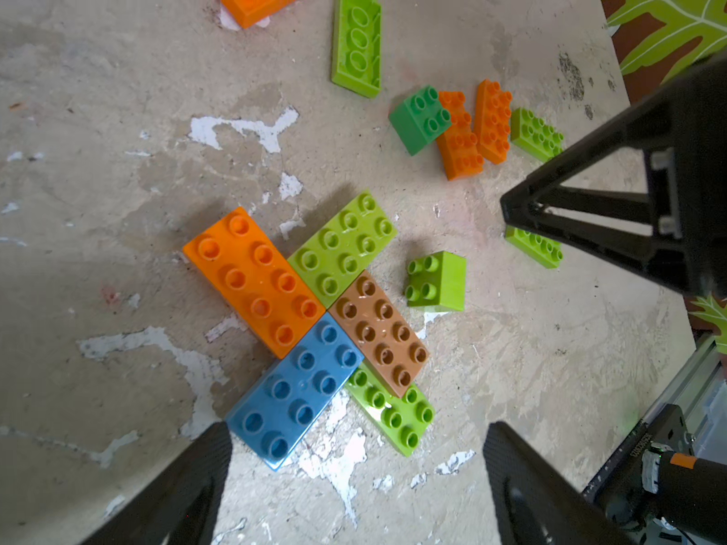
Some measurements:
<question>Please estimate how far pixel <19, 202> lies from pixel <616, 336>. Report lengths in inches. Round it. Write numbers in words.</question>
<answer>Nineteen inches</answer>
<question>Camera-to-pixel <525, 32> range in inches? Round it. Write numbers in words.</question>
<answer>Thirteen inches</answer>
<question>Depth to pixel <358, 408>, please. Report lengths in inches. Round it. Write numbers in words.</question>
<answer>Seven inches</answer>
<question>If I drew a straight line from pixel <525, 32> to pixel <403, 362>, how long would it be in inches? Round it. Write numbers in words.</question>
<answer>Fourteen inches</answer>
<question>Could you estimate how far pixel <616, 336> is from the camera in inches? Round it. Write numbers in words.</question>
<answer>Thirteen inches</answer>
<question>Please estimate how far pixel <42, 459> lies from pixel <358, 408>. Report lengths in inches. Round it. Write numbers in words.</question>
<answer>Five inches</answer>
<question>Verify: pixel <42, 459> has smaller depth from the camera than pixel <403, 362>. Answer yes or no.</question>
<answer>Yes</answer>
